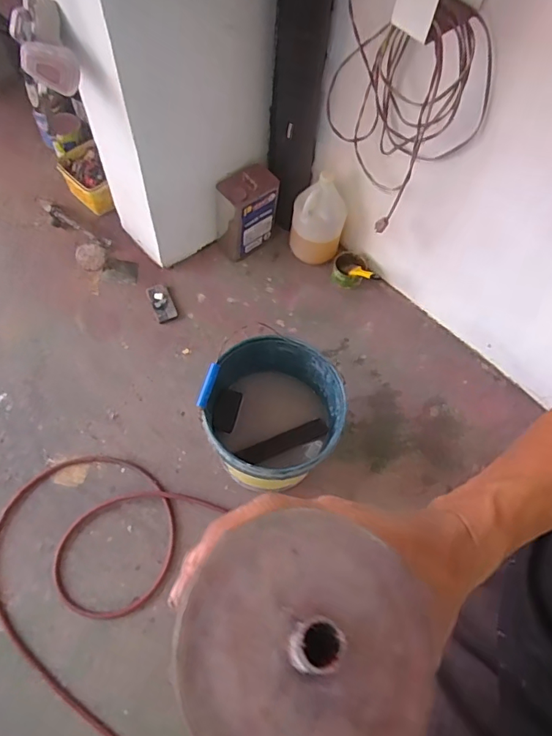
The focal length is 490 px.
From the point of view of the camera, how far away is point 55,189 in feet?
5.678

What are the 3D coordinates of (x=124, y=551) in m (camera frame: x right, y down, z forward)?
(-0.368, 0.445, 1.182)

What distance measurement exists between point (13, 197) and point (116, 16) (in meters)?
1.004

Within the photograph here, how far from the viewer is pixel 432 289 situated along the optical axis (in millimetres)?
1453

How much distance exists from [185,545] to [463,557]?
104.3 centimetres

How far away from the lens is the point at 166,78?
3.787 ft

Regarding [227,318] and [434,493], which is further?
[227,318]

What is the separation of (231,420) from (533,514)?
0.919 metres

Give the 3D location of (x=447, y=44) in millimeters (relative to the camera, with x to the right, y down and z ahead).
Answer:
(319, -602, 905)

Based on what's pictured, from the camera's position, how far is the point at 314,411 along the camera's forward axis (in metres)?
1.192

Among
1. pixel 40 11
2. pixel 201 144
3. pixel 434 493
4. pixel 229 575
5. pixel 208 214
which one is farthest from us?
pixel 208 214

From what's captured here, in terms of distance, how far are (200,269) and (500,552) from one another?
1446 mm

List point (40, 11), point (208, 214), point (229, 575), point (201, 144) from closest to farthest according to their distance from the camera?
point (229, 575) → point (40, 11) → point (201, 144) → point (208, 214)

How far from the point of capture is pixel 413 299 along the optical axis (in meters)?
1.529

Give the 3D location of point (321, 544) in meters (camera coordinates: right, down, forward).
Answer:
(0.019, 0.075, 0.207)

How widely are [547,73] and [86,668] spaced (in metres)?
1.608

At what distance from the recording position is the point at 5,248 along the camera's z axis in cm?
163.4

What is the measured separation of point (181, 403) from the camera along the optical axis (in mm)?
1372

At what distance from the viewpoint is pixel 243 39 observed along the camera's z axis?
117.7cm

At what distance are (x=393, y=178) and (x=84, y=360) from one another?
99.2 centimetres

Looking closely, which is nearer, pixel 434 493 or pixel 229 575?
pixel 229 575

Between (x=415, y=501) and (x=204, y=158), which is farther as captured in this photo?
(x=204, y=158)

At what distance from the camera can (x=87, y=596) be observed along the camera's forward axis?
1.136 metres
